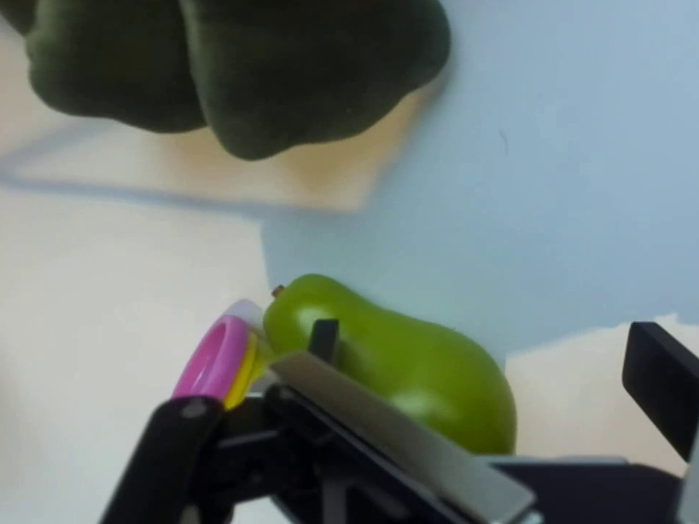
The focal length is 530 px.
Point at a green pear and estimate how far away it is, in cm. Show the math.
Pixel: (435, 363)
Edge pixels: (268, 307), (516, 414)
Apparent size = √((516 − 268)² + (414 − 307)²) = 270 px
Actual size ≈ 9.5 cm
Depth = focal length × actual size ÷ apparent size = 530 × 9.5 ÷ 270 = 18.6 cm
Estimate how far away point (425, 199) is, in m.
0.17
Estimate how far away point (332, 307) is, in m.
0.19
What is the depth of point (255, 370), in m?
0.19
